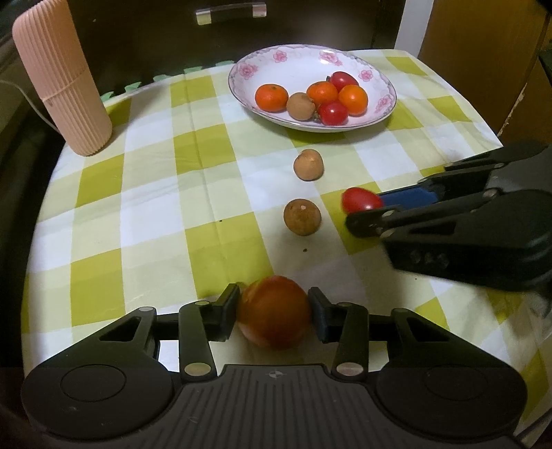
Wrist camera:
The depth at point column 70, row 302 is 15 cm.
From the lens, point column 297, row 171 is about 20 cm away.
The distance from the camera to point column 80, row 174 comes out to 21 cm.
Going straight from point column 80, row 174 to point column 269, row 108 covers 21 cm.
Point column 392, row 29 is at a depth of 29 cm.
The straight-line distance between point column 213, row 295 and point column 460, row 290 is 19 cm.
